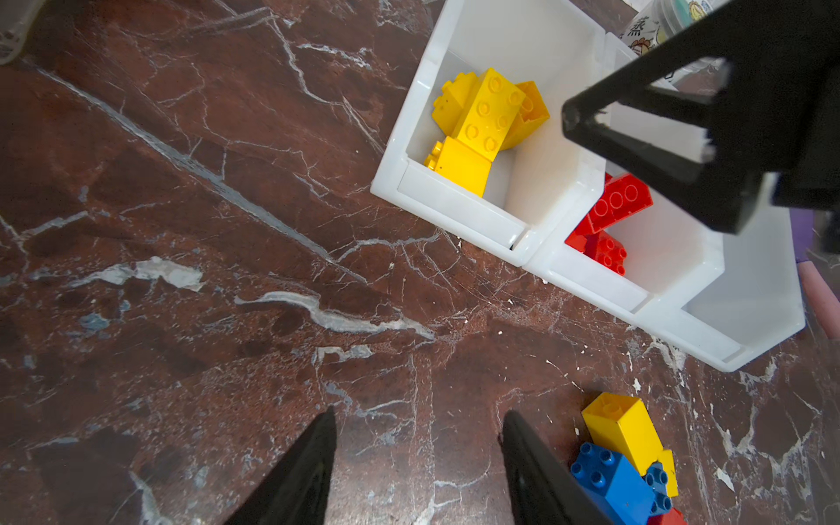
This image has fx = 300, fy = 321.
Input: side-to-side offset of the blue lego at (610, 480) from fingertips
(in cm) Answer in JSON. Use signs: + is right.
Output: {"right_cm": 13.1}
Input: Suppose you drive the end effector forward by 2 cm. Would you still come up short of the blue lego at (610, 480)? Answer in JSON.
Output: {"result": true}
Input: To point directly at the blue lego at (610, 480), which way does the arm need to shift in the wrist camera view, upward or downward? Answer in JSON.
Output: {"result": "down"}
